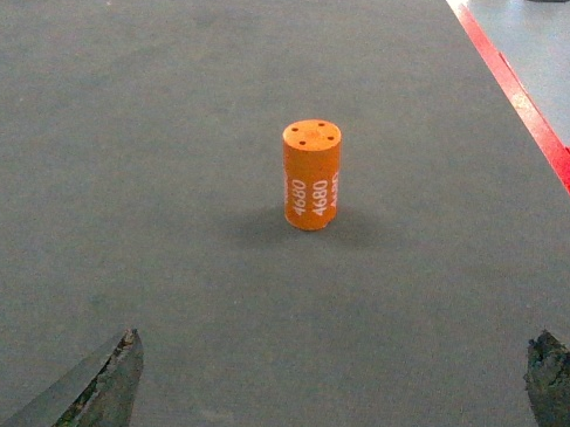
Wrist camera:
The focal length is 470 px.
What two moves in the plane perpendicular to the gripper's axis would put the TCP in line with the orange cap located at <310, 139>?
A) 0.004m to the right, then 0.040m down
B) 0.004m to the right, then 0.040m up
A) 0.004m to the right, then 0.040m down
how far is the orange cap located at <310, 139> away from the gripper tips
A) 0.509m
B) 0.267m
B) 0.267m
